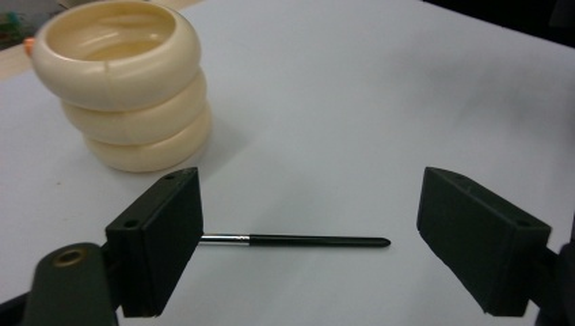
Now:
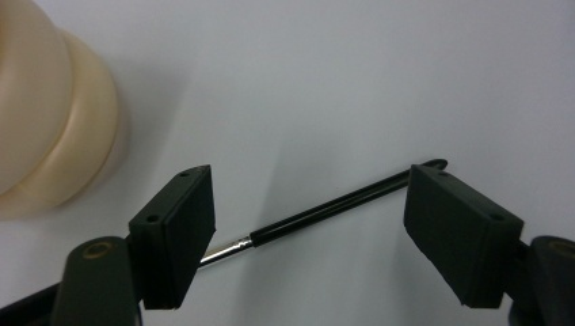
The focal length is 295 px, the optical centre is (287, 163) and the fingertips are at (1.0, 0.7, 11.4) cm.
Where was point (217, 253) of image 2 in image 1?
[220, 236]
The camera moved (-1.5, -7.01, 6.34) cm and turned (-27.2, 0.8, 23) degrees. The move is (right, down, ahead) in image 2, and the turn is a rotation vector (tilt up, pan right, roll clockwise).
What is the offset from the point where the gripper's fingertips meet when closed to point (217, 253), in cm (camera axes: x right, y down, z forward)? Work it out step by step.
Match in image 1: (220, 236)
Lens distortion: small
With the camera's turn undone = (220, 236) rotated by (27.2, -0.8, -23) degrees = (223, 118)
Disparity in y = 118 − 253 = -135 px
Pixels from centre = 118 − 163 = -45 px
Depth = (focal length × move down − pixels from centre × move ahead) / disparity = (295 × (-7.01) − (-45) × 6.34) / (-135) = (-2067.95 − (-285.3)) / (-135) = -1782.65 / (-135) = 13.2 cm
Right of the camera = (x − centre x) × depth / focal length = (217 − 287) × 13.2 / 295 = -3.1 cm
Down from the camera = (y − centre y) × depth / focal length = (253 − 163) × 13.2 / 295 = 4.0 cm
From the fingertips = (right, down, depth) − fingertips = (-3.1, 4.0, 13.2) − (1.0, 0.7, 11.4) = (-4.1, 3.3, 1.8) cm
Between the fingers? no
